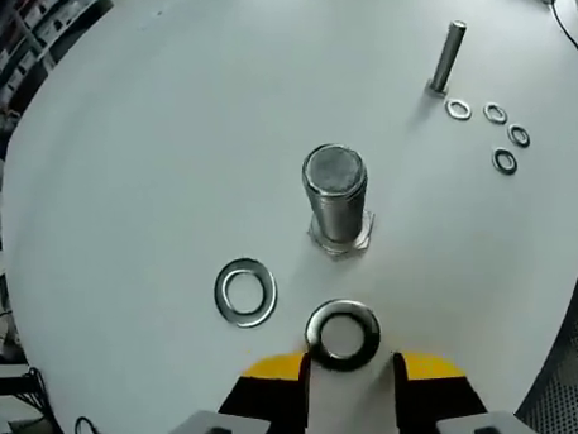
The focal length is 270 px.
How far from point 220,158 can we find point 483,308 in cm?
18.0

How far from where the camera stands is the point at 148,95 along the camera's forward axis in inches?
8.60

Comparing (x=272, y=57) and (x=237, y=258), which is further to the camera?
(x=272, y=57)

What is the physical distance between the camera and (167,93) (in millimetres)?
211

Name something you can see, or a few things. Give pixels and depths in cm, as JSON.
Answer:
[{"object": "large steel washer", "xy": [343, 335], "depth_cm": 12.1}, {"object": "slimmer stud", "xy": [445, 57], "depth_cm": 12.1}, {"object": "thick threaded stud", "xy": [335, 196], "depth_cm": 7.4}, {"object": "round white table", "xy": [180, 118], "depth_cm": 19.3}]

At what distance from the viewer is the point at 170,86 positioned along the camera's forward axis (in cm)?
21.3

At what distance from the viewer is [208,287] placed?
0.145 meters

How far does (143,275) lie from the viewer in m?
0.158

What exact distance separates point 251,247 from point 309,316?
49 millimetres

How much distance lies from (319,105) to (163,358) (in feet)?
0.622

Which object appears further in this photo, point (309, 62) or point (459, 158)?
point (309, 62)

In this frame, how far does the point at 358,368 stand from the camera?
0.114m

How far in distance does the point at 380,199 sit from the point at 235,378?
0.127 metres

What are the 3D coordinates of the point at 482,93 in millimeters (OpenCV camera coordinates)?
(138, -99, 147)

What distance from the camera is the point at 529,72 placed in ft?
0.480

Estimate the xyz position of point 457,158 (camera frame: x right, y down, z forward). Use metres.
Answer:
(0.099, -0.037, 0.136)

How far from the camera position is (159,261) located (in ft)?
0.516

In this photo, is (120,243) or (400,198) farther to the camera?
(120,243)
